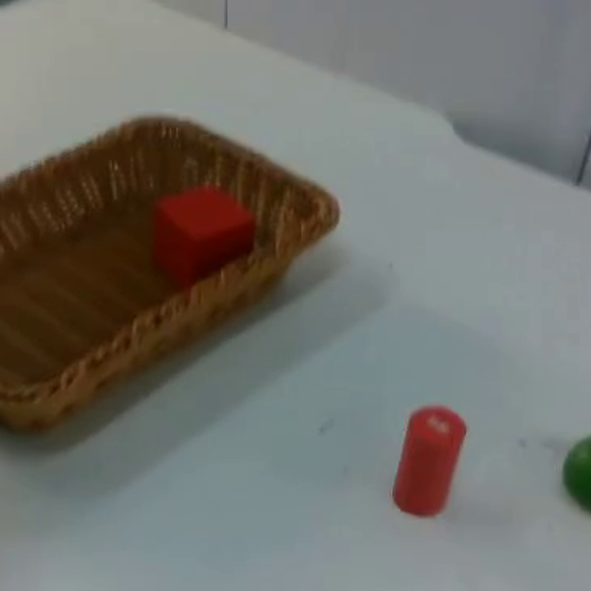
In a y-up frame laid over the photo, is the y component of the offset vector from the red cylinder seen at (434,436) toward the red cube seen at (204,231) negative or positive?
Positive
Numbering them 1 and 2 from the right in this photo, which gets number 1, the red cube seen at (204,231) or the red cylinder seen at (434,436)?
The red cylinder
Which side of the red cylinder seen at (434,436), left or right in the image, would need padding to protect it from a sideways knock against the red cube seen at (204,231)?
Left
